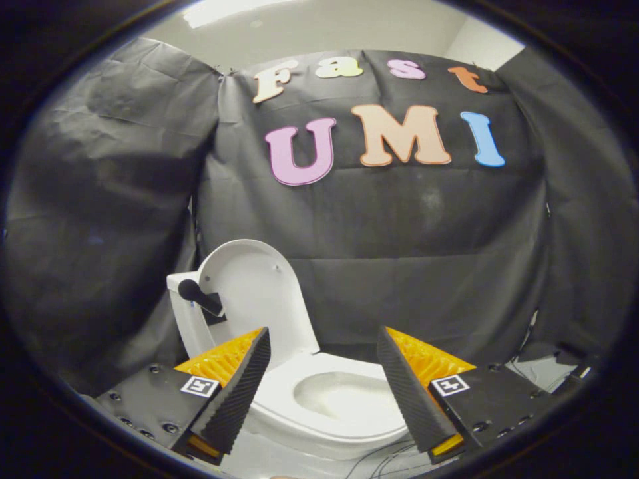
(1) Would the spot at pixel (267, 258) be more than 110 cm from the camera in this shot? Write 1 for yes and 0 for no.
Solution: 0
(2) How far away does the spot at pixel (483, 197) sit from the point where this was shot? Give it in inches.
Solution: 24.8 in.
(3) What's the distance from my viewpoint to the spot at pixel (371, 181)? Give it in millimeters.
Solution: 727 mm.
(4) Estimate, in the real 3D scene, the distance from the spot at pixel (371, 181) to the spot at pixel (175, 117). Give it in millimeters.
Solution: 876 mm.
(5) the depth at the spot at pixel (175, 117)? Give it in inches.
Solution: 24.2 in.
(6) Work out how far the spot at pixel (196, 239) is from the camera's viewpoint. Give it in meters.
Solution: 0.849 m.
